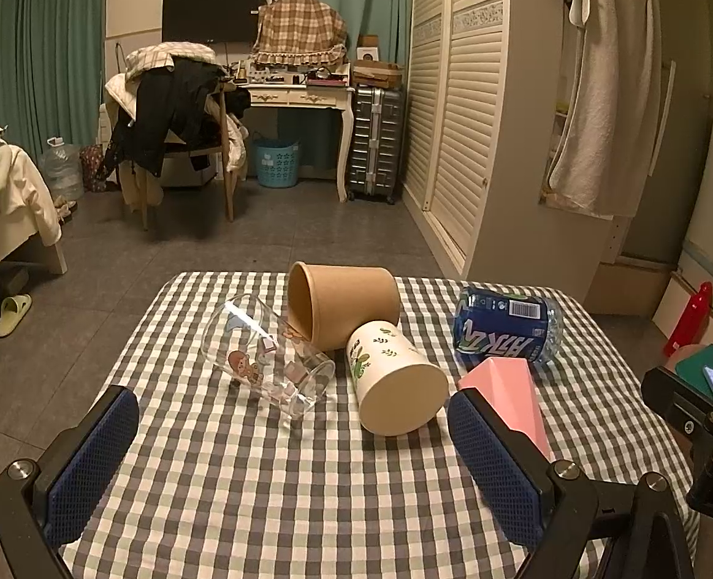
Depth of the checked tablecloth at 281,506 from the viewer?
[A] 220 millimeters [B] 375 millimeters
[A] 220 millimeters
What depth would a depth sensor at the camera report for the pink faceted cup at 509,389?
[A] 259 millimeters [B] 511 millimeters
[A] 259 millimeters
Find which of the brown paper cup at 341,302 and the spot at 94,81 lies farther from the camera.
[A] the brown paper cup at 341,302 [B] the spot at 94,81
[B] the spot at 94,81
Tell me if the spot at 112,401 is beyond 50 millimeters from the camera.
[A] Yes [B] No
[A] Yes
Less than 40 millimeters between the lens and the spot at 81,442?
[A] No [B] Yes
[A] No
